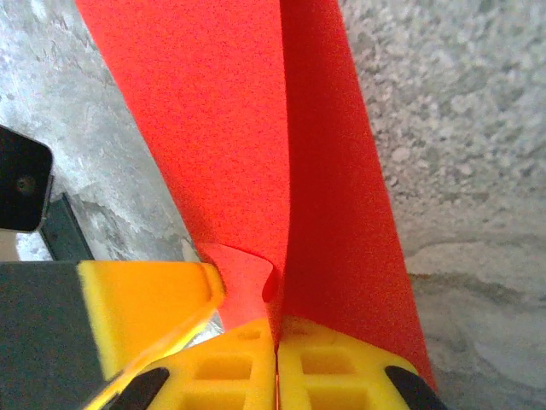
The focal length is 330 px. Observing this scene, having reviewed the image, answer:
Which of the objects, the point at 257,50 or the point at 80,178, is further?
the point at 80,178

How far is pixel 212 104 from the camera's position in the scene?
9.4 centimetres

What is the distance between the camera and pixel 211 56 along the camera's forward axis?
0.086 meters

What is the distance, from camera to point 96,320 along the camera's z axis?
9.1cm

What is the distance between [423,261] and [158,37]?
97mm

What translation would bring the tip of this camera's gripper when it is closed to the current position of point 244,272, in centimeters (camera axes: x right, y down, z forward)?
(-1.1, -1.2, 2.4)

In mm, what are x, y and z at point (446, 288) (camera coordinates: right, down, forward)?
(31, 15, 60)

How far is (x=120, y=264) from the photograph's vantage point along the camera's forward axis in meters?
0.101

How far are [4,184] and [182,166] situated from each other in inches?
3.31

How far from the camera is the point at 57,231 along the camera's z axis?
429 millimetres

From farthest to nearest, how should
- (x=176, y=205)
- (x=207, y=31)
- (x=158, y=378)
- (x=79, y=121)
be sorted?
(x=79, y=121) → (x=176, y=205) → (x=207, y=31) → (x=158, y=378)

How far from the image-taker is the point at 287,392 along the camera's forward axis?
56mm

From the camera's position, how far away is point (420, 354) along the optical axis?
0.071m

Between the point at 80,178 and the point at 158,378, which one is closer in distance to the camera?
the point at 158,378

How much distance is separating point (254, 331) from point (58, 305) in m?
0.057

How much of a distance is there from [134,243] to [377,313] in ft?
0.655

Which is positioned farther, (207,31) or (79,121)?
(79,121)

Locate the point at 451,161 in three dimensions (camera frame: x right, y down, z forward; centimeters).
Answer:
(2.7, -0.7, 5.1)

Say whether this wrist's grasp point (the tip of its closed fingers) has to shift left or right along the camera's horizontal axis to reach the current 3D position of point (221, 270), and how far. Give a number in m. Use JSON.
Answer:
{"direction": "left", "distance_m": 0.021}

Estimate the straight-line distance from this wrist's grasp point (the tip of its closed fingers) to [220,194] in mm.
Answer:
46

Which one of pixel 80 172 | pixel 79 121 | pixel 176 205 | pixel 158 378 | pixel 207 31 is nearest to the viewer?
pixel 158 378

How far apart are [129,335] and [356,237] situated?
0.068 m

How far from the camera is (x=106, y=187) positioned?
235 mm

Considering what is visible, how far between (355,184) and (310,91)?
0.81 inches

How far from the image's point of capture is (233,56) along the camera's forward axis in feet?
0.261

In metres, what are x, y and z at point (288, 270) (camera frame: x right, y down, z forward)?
(0.004, 0.018, 0.093)

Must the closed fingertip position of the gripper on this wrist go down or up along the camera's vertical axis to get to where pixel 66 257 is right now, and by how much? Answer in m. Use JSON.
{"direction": "down", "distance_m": 0.033}
